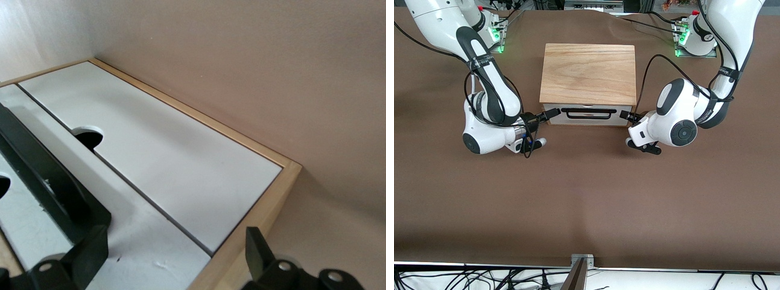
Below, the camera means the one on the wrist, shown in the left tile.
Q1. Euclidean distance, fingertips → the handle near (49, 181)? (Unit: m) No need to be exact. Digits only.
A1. 0.09

